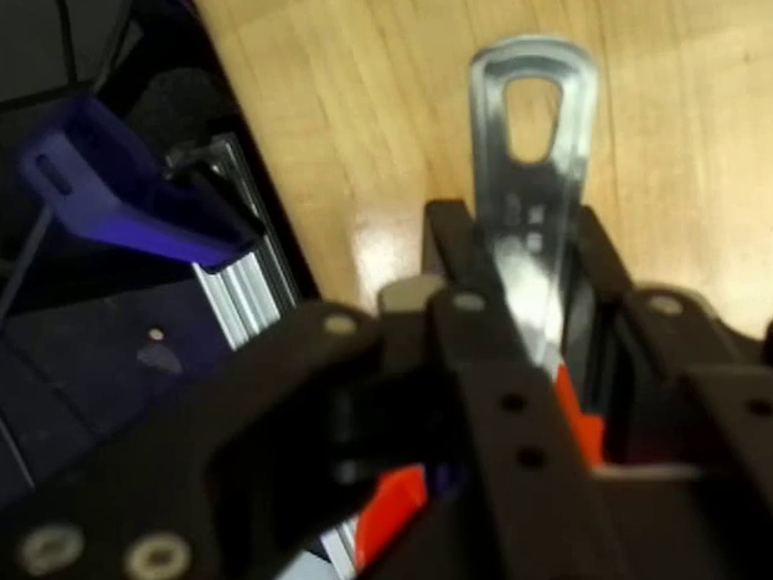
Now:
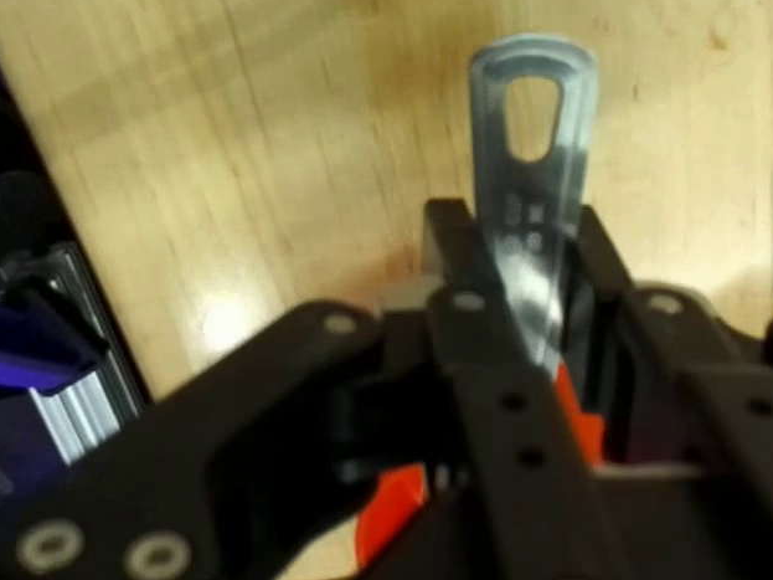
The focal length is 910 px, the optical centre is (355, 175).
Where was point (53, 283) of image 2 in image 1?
[216, 168]
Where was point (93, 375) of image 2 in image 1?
[253, 256]
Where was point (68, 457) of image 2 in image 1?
[230, 343]
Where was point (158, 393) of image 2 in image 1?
[311, 256]
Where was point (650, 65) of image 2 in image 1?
out of view
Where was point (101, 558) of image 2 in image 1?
on the gripper
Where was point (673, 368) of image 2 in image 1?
on the gripper
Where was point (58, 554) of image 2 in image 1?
on the gripper
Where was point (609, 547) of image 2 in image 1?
on the gripper
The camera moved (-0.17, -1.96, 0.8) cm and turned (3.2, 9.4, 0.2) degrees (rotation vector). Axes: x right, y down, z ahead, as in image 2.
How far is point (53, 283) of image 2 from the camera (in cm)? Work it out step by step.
In image 1: (216, 168)
Lens distortion: small
Without the rotation = (216, 168) rotated by (-3.2, -9.4, -0.2) degrees = (58, 220)
Shift in y = 220 − 283 = -63 px
Pixels from centre = 220 − 175 = 45 px
Depth = (focal length × move down − pixels from centre × move ahead) / shift = (910 × (-1.96) − 45 × 0.8) / (-63) = (-1783.6 − 36) / (-63) = -1819.6 / (-63) = 28.9 cm
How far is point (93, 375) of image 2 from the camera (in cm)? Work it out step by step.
In image 1: (253, 256)
Lens distortion: small
Without the rotation = (253, 256) rotated by (-3.2, -9.4, -0.2) degrees = (97, 312)
Shift in y = 312 − 375 = -63 px
Pixels from centre = 312 − 175 = 137 px
Depth = (focal length × move down − pixels from centre × move ahead) / shift = (910 × (-1.96) − 137 × 0.8) / (-63) = (-1783.6 − 109.6) / (-63) = -1893.2 / (-63) = 30.1 cm
